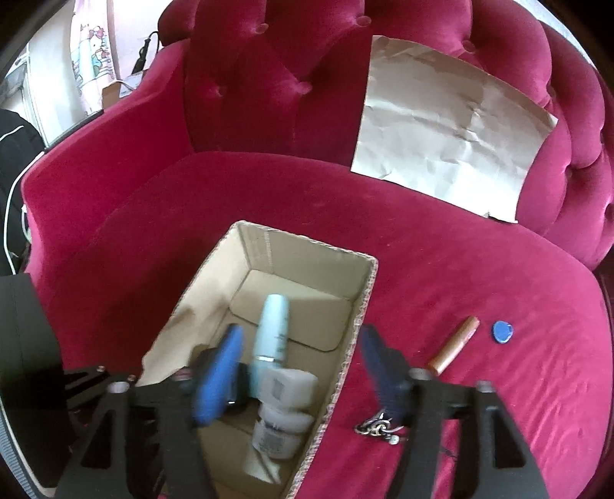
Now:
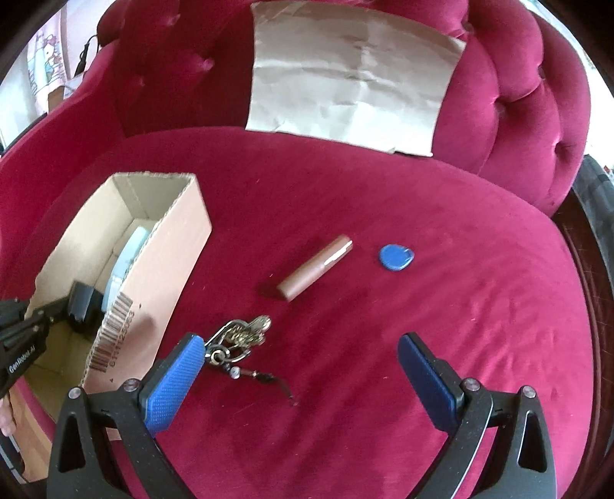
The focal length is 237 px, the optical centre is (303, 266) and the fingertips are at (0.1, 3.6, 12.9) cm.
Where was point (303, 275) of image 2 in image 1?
[449, 352]
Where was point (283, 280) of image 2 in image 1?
[434, 357]
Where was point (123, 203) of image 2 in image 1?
[244, 254]
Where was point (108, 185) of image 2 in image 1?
[233, 235]
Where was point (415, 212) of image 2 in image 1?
[512, 286]
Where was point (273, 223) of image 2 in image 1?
[414, 295]
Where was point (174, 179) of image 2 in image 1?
[348, 256]
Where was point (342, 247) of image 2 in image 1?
[475, 327]
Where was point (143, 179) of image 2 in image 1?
[292, 239]
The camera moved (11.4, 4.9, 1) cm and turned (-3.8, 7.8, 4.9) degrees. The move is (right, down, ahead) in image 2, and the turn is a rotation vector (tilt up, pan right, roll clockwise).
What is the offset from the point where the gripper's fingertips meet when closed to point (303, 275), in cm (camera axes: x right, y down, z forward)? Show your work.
Match in image 1: (449, 352)
Lens distortion: too large to triangulate
Depth ≈ 18.4 cm
Right of the camera = (x − centre x) × depth / focal length = (303 − 303) × 18.4 / 237 = 0.0 cm
Down from the camera = (y − centre y) × depth / focal length = (275 − 266) × 18.4 / 237 = 0.7 cm
From the fingertips = (right, down, depth) − fingertips = (0.0, 0.7, 18.4) − (0.1, 3.6, 12.9) = (-0.1, -2.9, 5.5) cm
Would closing now pinch that exact spot? no
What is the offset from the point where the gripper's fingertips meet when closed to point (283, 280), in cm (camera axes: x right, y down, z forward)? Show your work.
Match in image 1: (434, 357)
Lens distortion: too large to triangulate
Depth ≈ 18.4 cm
Right of the camera = (x − centre x) × depth / focal length = (283 − 303) × 18.4 / 237 = -1.6 cm
Down from the camera = (y − centre y) × depth / focal length = (280 − 266) × 18.4 / 237 = 1.1 cm
From the fingertips = (right, down, depth) − fingertips = (-1.6, 1.1, 18.4) − (0.1, 3.6, 12.9) = (-1.7, -2.5, 5.5) cm
Would closing now pinch that exact spot? no
